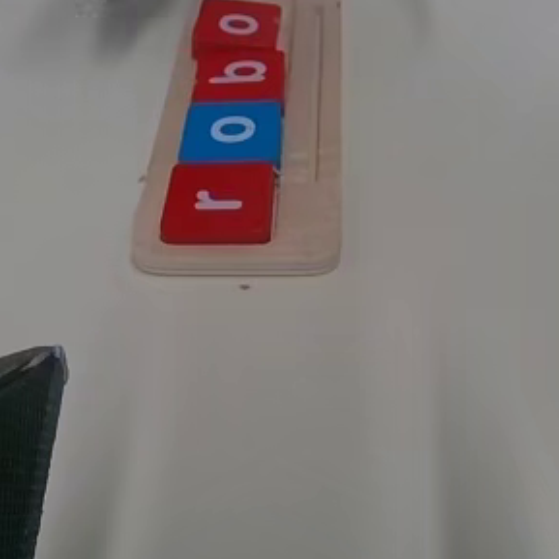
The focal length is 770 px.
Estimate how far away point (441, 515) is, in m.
0.165
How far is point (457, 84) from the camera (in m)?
0.262
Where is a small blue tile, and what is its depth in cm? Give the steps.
Location: (225, 132)
Edges: (184, 129), (281, 135)
Span in pixels = √((281 - 184)² + (135 - 129)²) = 97 px
Real span ≈ 3.2 cm
Depth = focal length × real span / span in pixels = 770 × 3.2 / 97 = 25.4 cm
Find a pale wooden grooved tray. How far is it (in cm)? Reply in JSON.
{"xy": [306, 242], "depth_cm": 21.5}
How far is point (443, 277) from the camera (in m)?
0.207
